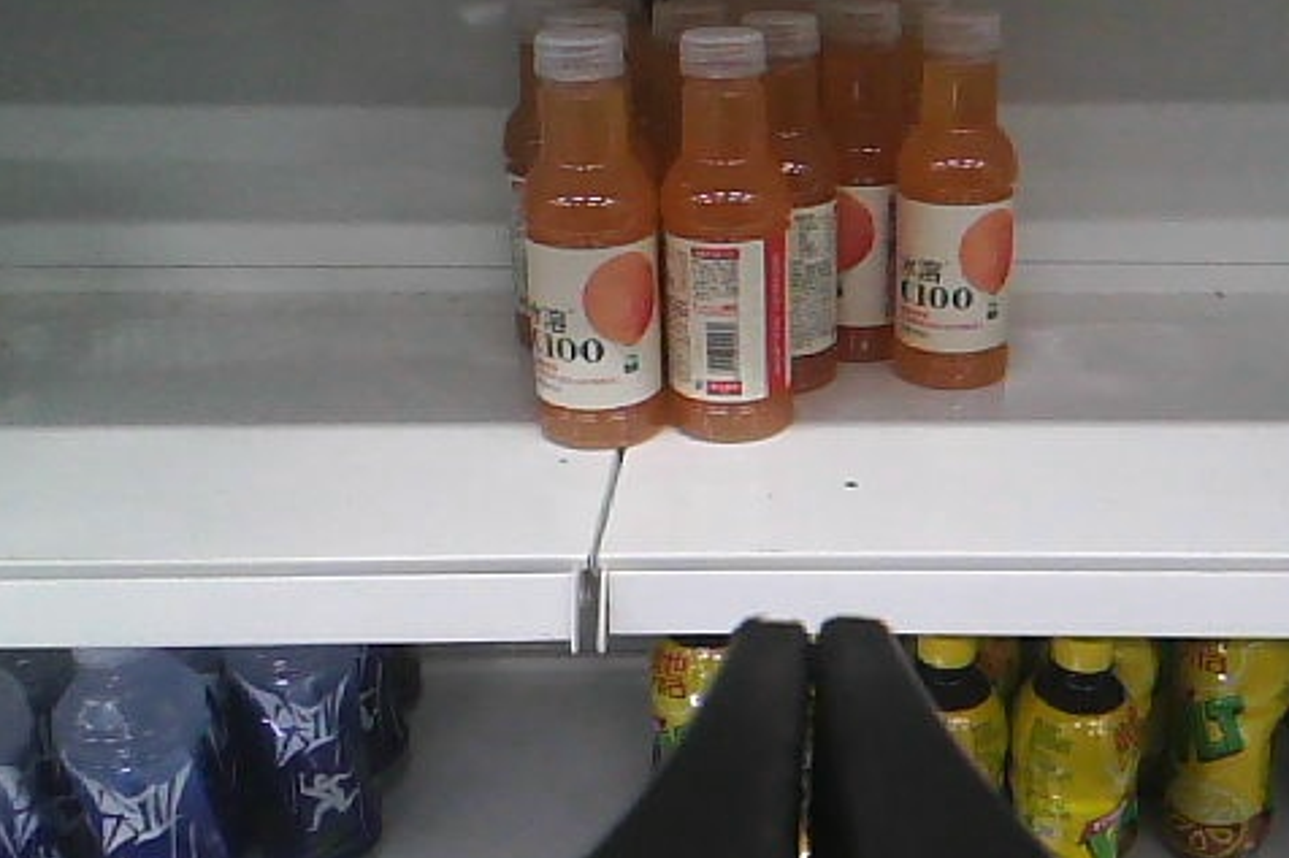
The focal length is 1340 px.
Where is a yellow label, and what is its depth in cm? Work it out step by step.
Location: (1076, 761)
Edge pixels: (1013, 789), (1123, 803)
Size in the image = sqrt((1123 - 1013)^2 + (803 - 789)^2) = 111 px
Actual size ≈ 5.7 cm
Distance = focal length * actual size / size in the image = 1340 * 5.7 / 111 = 68.8 cm
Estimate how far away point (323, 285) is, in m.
0.88
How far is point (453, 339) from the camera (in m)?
0.80
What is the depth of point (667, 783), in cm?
8.6
